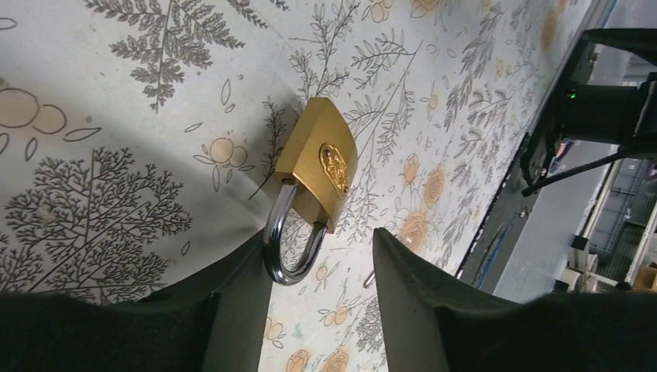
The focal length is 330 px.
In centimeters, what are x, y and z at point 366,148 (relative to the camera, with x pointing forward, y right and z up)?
(18.7, 2.0, 2.3)

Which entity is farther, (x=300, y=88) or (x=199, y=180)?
(x=300, y=88)

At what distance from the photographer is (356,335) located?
0.23 m

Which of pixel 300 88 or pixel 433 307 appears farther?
pixel 300 88

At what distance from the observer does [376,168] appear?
7.81 inches

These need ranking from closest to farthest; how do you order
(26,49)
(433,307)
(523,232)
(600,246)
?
1. (433,307)
2. (26,49)
3. (523,232)
4. (600,246)

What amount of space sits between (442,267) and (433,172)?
103 mm

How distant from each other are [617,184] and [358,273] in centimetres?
416.8

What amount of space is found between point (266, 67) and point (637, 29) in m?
0.20

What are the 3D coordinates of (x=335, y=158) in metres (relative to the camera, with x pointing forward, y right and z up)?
(0.136, 0.002, 0.013)

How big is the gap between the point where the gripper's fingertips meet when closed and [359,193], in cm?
5.1

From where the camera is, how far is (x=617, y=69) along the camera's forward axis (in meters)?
0.55

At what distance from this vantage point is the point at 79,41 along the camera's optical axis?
93 mm

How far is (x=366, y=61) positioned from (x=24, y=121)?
0.451ft

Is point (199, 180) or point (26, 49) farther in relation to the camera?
point (199, 180)

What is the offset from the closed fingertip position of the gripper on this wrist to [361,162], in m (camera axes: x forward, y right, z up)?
(0.038, 0.020, 0.034)

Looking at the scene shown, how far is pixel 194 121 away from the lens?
0.12 metres

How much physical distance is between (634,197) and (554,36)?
12.979ft

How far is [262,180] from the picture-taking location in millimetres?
146

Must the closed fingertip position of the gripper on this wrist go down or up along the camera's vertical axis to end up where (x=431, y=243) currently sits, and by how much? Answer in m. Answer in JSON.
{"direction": "down", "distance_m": 0.026}

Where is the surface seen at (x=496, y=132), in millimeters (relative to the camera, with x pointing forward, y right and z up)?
(304, 152, 52)

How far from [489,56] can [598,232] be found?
12.773 ft

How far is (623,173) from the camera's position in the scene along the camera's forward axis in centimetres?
328.0

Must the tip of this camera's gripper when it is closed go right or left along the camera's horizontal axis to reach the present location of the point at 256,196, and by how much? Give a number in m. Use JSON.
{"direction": "left", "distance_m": 0.030}

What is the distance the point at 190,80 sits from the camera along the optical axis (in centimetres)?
11.5

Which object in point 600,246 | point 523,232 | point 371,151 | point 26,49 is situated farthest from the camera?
point 600,246

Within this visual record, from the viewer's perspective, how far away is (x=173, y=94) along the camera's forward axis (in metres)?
0.11
